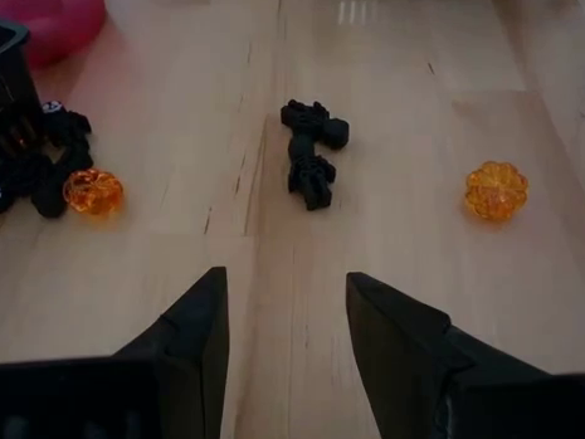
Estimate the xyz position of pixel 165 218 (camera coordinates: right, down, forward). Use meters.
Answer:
(-0.054, -0.001, 0.172)

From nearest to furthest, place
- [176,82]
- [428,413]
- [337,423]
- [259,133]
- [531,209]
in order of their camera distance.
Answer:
[428,413] < [337,423] < [531,209] < [259,133] < [176,82]

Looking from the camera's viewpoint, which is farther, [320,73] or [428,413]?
[320,73]

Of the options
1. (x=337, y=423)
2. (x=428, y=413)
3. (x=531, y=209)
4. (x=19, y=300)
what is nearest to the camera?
(x=428, y=413)

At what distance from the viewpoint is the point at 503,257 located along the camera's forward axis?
16.0 centimetres

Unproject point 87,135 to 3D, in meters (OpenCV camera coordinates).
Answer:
(-0.103, -0.042, 0.200)

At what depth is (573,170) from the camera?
0.599ft

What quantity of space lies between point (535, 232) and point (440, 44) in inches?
4.91

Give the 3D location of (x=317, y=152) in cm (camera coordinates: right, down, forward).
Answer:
(1.1, -3.1, 19.1)

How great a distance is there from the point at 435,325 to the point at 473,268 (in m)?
0.090

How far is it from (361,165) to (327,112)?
32mm

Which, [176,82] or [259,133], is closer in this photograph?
[259,133]

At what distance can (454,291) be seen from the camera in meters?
0.152

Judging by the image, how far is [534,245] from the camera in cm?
16.2

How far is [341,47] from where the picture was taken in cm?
23.5

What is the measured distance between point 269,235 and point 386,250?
0.047 metres

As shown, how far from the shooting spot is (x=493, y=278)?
15.5 centimetres

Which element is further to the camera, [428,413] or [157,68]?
[157,68]

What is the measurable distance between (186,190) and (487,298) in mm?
128

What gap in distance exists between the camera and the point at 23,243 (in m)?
0.165

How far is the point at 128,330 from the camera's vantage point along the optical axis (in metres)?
0.145

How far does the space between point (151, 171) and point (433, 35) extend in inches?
6.95

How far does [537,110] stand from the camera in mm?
203
